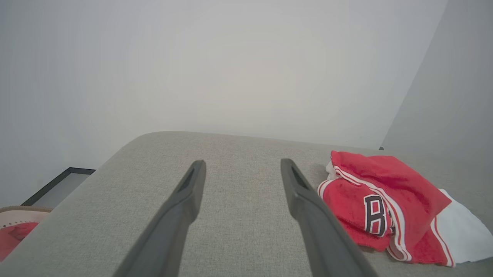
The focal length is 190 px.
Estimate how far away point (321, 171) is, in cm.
40.5
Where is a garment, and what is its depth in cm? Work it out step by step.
Position in the image: (389, 204)
Edge pixels: (391, 256), (423, 177)
Size in the image = √((423 − 391)² + (256 − 177)²) = 85 px
True size ≈ 11.8 cm
Depth = focal length × true size ÷ size in the image = 190 × 11.8 ÷ 85 = 26.4 cm
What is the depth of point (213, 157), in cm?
42.5
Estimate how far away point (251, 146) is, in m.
0.487
